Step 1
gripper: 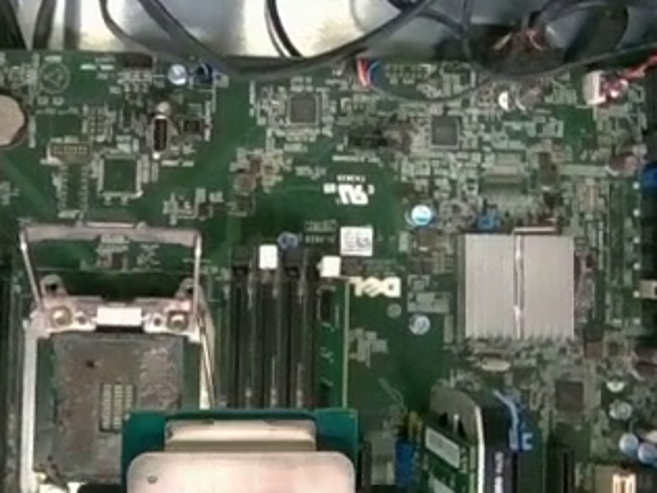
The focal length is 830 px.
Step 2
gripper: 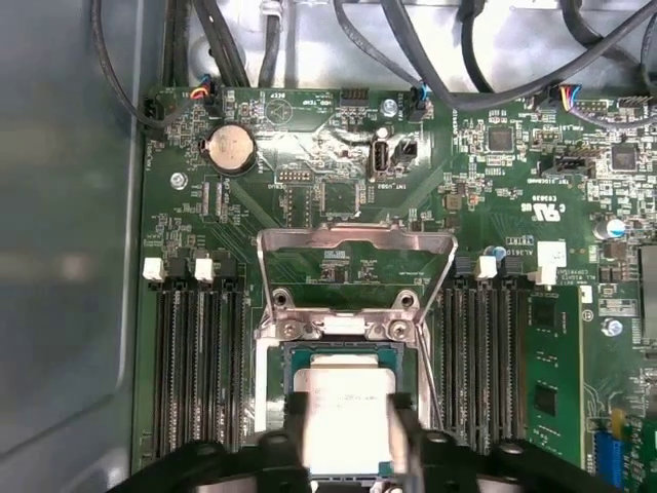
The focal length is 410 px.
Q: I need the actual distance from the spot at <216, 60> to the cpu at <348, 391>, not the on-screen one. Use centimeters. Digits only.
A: 16.4
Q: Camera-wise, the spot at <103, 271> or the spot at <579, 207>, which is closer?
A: spot at <103, 271>
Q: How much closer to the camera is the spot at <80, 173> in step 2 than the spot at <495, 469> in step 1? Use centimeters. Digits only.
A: 14.0
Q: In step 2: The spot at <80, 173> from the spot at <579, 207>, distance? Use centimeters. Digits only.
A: 20.6
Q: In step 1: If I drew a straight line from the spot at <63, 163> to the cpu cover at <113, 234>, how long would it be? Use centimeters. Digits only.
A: 3.5
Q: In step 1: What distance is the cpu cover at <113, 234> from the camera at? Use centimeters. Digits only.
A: 32.4
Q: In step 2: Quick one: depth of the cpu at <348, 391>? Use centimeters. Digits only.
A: 16.0
